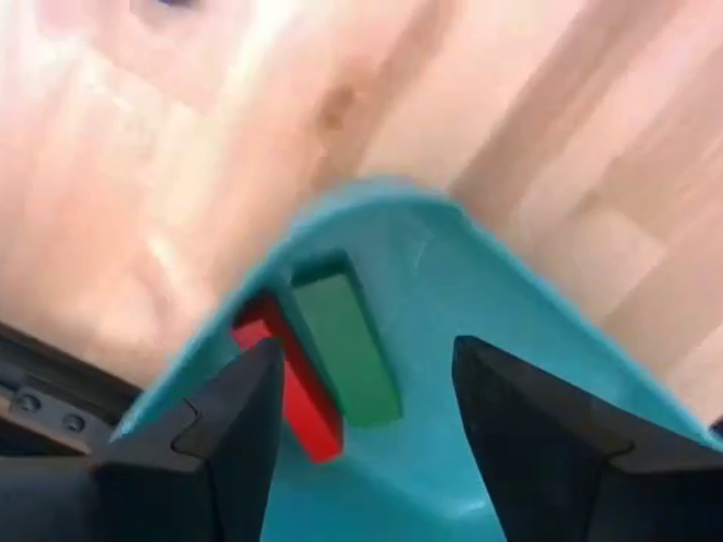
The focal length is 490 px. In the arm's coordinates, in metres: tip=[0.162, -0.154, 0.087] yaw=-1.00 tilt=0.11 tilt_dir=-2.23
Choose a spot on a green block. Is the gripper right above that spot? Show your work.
Green block: pixel (330, 303)
Spot straight below the gripper: (336, 219)
Error right in the picture ~ -0.003 m
Error up in the picture ~ -0.032 m
Picture right, in the arm's axes = (cos(yaw), sin(yaw)) = (cos(-1.00), sin(-1.00)) = (0.540, -0.841)
Picture up, in the arm's axes = (-sin(yaw), cos(yaw)) = (0.841, 0.540)
Move = error right * picture right + error up * picture up = -0.003 * (0.540, -0.841) + (-0.032) * (0.841, 0.540) = (-0.029, -0.015) m
Goal = tip + move = (0.162, -0.154) + (-0.029, -0.015) = (0.133, -0.169) m
Length of the move = sqrt((-0.029)**2 + (-0.015)**2) = 0.033 m
Lined up (within 0.02 m)? 0.033 >= 0.02, so no
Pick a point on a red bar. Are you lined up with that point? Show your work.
Red bar: pixel (309, 411)
Spot straight below the gripper: (336, 219)
Error right in the picture ~ -0.012 m
Error up in the picture ~ -0.076 m
Picture right, in the arm's axes = (cos(yaw), sin(yaw)) = (cos(-1.00), sin(-1.00)) = (0.540, -0.841)
Picture up, in the arm's axes = (-sin(yaw), cos(yaw)) = (0.841, 0.540)
Move = error right * picture right + error up * picture up = -0.012 * (0.540, -0.841) + (-0.076) * (0.841, 0.540) = (-0.070, -0.031) m
Goal = tip + move = (0.162, -0.154) + (-0.070, -0.031) = (0.092, -0.185) m
Length of the move = sqrt((-0.070)**2 + (-0.031)**2) = 0.077 m
Lined up (within 0.02 m)? 0.077 >= 0.02, so no
